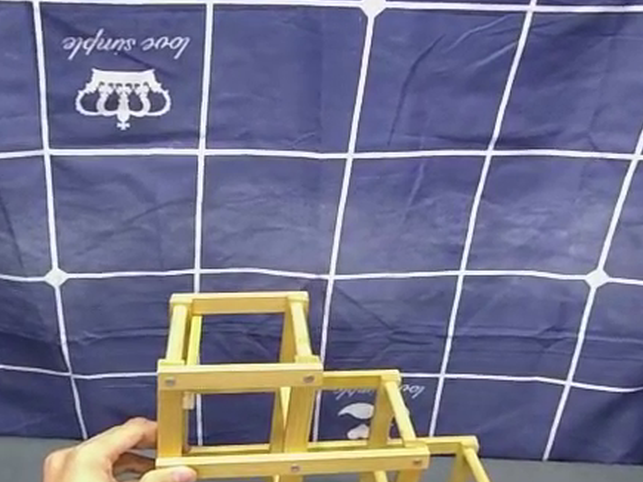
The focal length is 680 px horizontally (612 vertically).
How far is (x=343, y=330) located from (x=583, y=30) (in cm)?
42.8

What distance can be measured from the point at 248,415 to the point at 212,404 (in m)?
0.057

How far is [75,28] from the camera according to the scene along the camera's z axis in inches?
24.39

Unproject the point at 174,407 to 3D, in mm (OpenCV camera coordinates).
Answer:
(-115, 144, 516)

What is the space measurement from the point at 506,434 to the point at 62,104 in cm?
68.9

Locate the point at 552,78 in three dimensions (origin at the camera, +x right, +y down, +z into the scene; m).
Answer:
(0.232, -0.180, 0.703)

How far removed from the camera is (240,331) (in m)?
0.802

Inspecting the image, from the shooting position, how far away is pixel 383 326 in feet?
2.621

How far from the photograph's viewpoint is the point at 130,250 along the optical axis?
2.384 feet

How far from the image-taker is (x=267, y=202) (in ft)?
2.395

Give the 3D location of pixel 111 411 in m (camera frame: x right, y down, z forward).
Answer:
(-0.279, 0.251, 0.878)

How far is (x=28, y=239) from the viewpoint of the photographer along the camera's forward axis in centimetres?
70.4

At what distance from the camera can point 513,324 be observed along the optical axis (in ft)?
2.652

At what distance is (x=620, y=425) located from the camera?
2.814ft

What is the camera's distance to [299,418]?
547 mm
